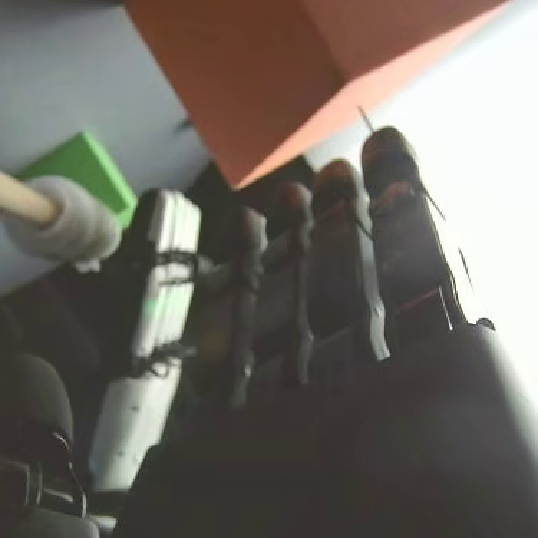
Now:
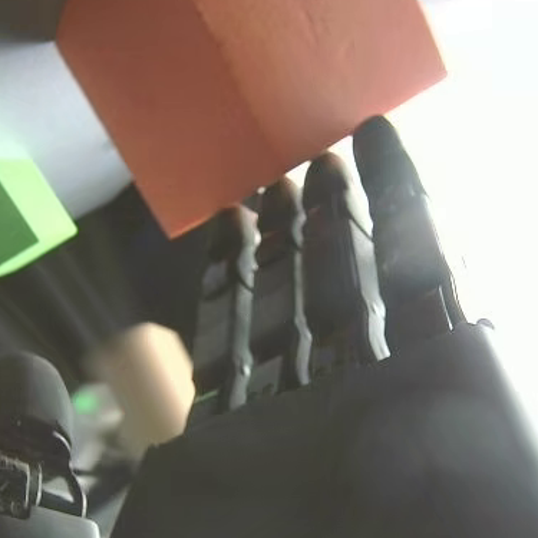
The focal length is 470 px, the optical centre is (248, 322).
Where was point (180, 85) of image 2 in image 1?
[240, 19]
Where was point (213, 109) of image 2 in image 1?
[272, 37]
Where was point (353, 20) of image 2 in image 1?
out of view
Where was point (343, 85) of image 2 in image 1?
[403, 6]
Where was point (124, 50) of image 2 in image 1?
out of view
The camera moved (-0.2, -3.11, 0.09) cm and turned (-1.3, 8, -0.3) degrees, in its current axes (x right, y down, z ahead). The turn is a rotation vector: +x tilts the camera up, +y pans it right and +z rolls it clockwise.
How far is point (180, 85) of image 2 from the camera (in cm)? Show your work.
Match in image 1: (240, 19)
Lens distortion: small
With the camera's turn undone = (240, 19) rotated by (1.3, -8, 0.3) degrees = (175, 0)
Parallax in y = 0 - 85 = -85 px
Pixels from centre = 0 - 322 = -322 px
Depth = (focal length · move down - pixels from centre · move ahead) / parallax = (470 · (-3.11) - (-322) · 0.09) / (-85) = (-1461.7 - (-28.98)) / (-85) = -1432.72 / (-85) = 16.9 cm
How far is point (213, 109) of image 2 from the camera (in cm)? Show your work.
Match in image 1: (272, 37)
Lens distortion: small
With the camera's turn undone = (272, 37) rotated by (1.3, -8, 0.3) degrees = (208, 21)
Parallax in y = 21 - 109 = -88 px
Pixels from centre = 21 - 322 = -301 px
Depth = (focal length · move down - pixels from centre · move ahead) / parallax = (470 · (-3.11) - (-301) · 0.09) / (-88) = (-1461.7 - (-27.09)) / (-88) = -1434.61 / (-88) = 16.3 cm
